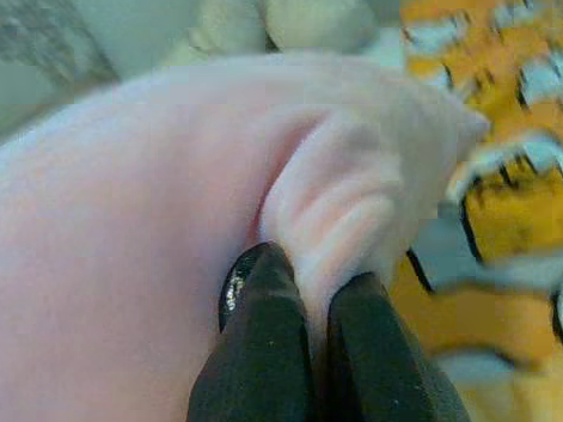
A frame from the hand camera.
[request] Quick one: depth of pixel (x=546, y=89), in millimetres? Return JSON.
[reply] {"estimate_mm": 573}
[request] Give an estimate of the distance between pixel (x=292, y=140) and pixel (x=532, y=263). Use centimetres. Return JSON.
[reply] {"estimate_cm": 30}
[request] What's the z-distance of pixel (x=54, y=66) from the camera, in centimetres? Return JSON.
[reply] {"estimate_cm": 117}
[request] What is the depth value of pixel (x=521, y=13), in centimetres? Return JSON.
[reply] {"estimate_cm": 83}
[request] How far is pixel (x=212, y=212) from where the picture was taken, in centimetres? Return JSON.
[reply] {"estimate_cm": 10}
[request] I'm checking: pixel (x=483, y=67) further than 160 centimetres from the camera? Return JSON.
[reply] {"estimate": false}
